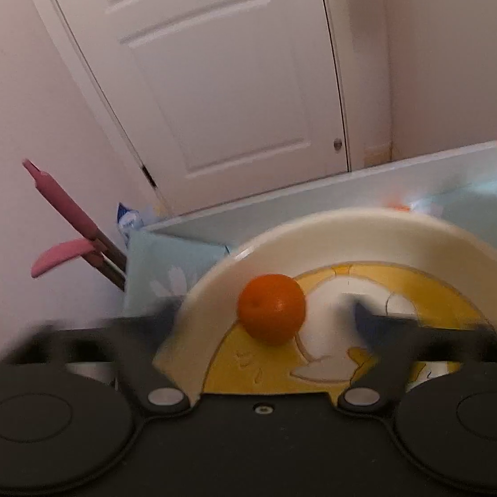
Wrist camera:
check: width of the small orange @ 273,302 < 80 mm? yes
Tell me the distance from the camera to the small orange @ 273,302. 163 mm
